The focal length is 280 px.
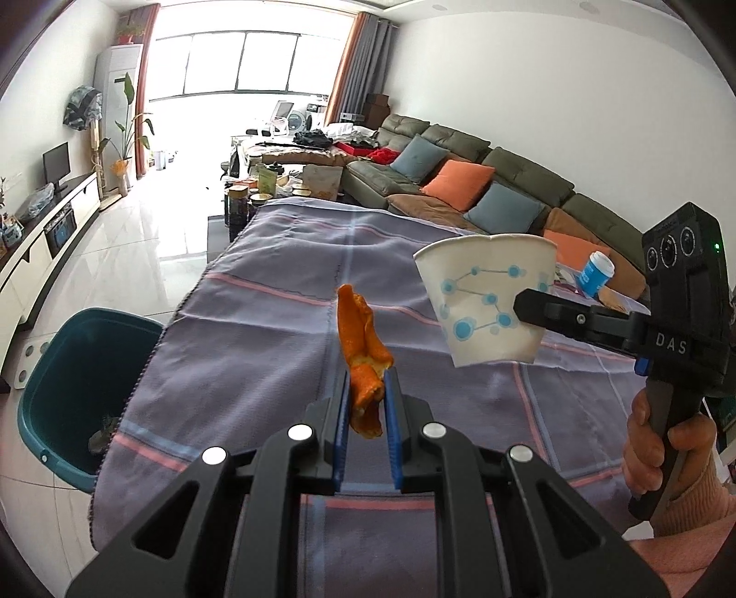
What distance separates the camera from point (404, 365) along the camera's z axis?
20.3cm

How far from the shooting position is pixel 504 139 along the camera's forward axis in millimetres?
1729

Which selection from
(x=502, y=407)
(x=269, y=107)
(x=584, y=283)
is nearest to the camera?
(x=502, y=407)

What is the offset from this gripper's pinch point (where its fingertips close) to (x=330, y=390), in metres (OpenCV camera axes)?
(-0.024, 0.019, 0.042)

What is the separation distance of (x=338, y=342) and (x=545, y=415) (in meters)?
0.183

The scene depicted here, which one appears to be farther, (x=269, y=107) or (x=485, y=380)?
(x=269, y=107)

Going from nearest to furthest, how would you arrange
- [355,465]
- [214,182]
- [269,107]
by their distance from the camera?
[355,465], [214,182], [269,107]

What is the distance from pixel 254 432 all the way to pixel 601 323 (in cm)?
19.5

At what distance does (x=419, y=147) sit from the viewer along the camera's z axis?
1985mm

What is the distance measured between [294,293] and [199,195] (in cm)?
255.5

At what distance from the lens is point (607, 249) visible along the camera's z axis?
3.456 feet

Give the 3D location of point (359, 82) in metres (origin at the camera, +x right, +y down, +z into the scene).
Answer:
(-0.115, -2.807, 2.731)

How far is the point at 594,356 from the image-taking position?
0.894ft

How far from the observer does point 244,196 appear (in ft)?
2.998

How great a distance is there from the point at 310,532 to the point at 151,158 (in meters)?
4.048

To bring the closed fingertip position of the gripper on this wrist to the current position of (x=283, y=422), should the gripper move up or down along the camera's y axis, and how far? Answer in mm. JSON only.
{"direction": "down", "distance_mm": 31}

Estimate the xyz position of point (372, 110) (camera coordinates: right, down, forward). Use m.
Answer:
(0.038, -2.341, 2.800)

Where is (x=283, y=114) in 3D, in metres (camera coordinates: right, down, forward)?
(-1.108, -2.479, 2.938)

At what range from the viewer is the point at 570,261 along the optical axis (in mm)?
1138

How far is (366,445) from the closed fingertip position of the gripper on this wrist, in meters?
0.051

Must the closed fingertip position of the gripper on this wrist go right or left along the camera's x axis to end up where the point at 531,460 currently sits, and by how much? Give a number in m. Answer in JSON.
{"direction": "right", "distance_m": 0.046}

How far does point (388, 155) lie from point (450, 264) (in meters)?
2.420

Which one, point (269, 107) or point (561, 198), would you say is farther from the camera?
point (269, 107)

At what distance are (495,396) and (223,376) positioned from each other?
197 mm

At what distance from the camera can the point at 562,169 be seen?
1.387m

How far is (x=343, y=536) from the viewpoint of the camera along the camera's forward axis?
0.352 ft

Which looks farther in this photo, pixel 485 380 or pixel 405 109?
pixel 405 109
